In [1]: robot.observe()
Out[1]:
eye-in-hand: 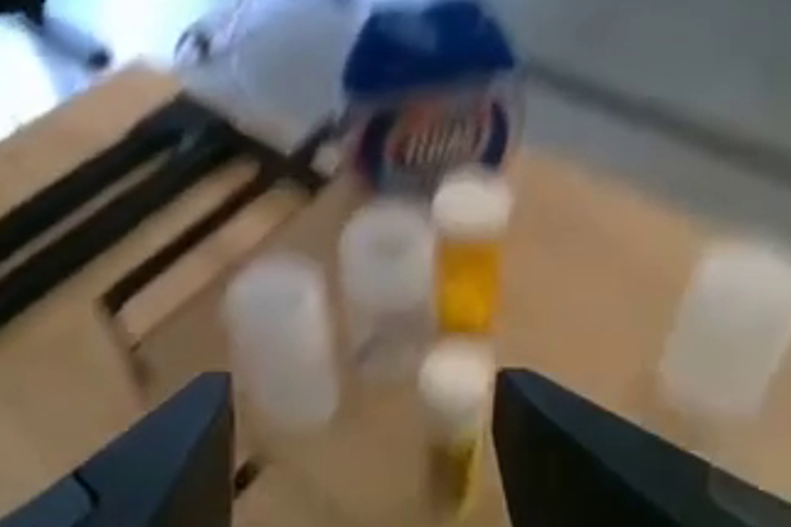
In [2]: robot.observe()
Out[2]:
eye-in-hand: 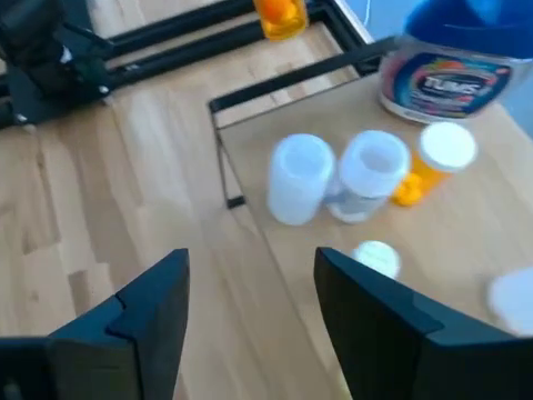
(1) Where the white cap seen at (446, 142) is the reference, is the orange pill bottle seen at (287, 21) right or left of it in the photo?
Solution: left
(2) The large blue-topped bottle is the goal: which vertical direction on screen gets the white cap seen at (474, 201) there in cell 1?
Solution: up
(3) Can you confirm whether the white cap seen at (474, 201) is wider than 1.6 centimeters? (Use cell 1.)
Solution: Yes.
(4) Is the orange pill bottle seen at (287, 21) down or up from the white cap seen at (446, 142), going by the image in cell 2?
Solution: up
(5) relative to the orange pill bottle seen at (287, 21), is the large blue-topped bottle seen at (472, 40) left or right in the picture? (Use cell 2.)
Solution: right
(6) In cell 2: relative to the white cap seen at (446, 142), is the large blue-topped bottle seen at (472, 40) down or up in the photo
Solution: up
